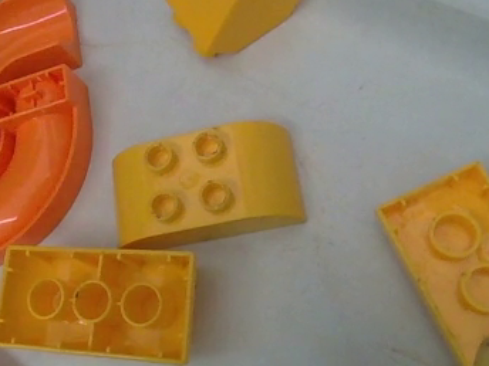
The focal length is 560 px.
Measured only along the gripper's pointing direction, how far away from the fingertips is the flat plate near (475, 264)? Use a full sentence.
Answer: Ignoring sideways offset, the flat plate near (475, 264) is ahead of the fingertips along the approach axis by 53 millimetres.
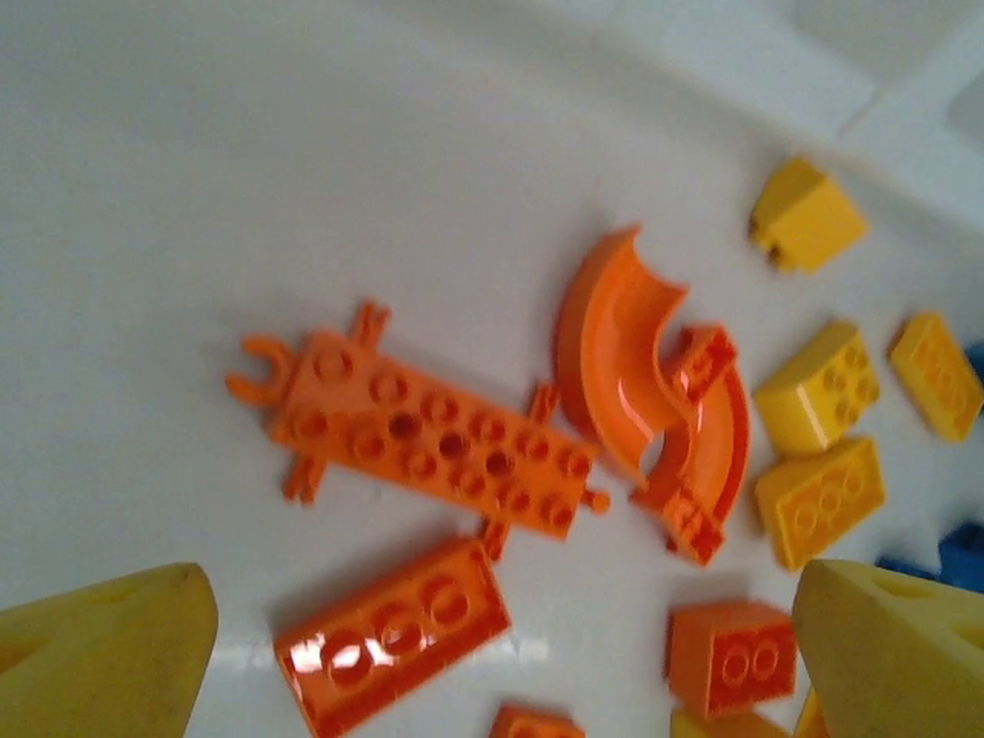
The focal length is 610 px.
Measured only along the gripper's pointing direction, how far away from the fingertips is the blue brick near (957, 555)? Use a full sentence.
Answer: Ignoring sideways offset, the blue brick near (957, 555) is ahead of the fingertips along the approach axis by 169 millimetres.
